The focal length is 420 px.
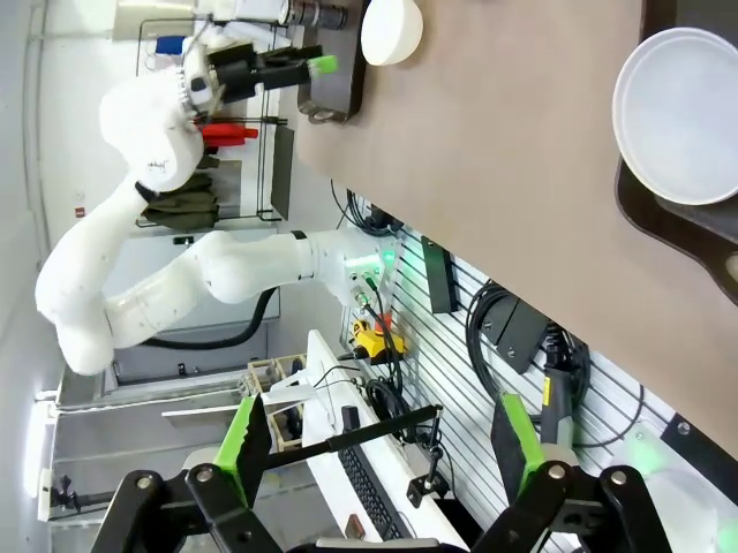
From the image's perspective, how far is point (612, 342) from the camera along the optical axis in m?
0.31

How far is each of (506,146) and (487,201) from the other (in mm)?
64

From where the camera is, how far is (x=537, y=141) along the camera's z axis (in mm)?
359

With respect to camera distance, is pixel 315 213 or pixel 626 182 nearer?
pixel 626 182

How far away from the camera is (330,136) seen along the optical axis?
77.6 cm

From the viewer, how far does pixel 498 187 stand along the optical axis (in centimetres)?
41.5

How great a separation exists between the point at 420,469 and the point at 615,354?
634 millimetres

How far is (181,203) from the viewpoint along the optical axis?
13.041ft

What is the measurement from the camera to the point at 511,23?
35.6 centimetres

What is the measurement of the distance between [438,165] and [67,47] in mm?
4224

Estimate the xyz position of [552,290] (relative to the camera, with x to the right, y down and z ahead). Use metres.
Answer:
(0.166, 0.005, 0.367)

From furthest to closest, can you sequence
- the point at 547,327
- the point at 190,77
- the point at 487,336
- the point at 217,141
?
the point at 217,141
the point at 487,336
the point at 547,327
the point at 190,77

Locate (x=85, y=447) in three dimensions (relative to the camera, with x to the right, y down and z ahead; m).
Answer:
(-2.826, 1.583, 3.186)

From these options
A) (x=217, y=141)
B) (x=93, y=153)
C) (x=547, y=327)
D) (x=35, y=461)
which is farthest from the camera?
(x=217, y=141)

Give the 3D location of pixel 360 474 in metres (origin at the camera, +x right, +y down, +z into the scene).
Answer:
(-0.038, 0.492, 1.018)

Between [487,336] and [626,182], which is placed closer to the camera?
[626,182]

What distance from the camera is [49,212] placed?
10.767ft

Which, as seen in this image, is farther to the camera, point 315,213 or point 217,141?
point 217,141

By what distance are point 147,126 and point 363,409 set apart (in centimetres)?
77.0

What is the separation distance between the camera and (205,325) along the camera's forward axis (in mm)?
4780

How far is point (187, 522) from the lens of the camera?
0.09 m

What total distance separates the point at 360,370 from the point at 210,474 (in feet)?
3.15

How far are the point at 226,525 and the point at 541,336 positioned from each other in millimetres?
545
